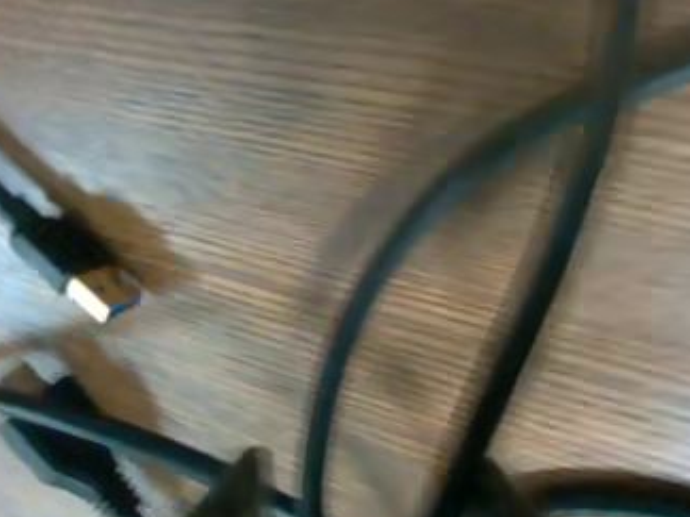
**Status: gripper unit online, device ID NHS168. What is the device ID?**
The device ID is NHS168.

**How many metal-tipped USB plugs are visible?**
Just one

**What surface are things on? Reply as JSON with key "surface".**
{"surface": "wood-grain surface"}

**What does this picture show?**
Dark cables and a black plug with a metal tip lie on a wood-grain surface, seen close up and a little blurry.

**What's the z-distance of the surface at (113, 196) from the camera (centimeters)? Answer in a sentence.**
It's roughly 16.7 cm from the lens.

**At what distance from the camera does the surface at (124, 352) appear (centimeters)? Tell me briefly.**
Approximately 18.5 cm.

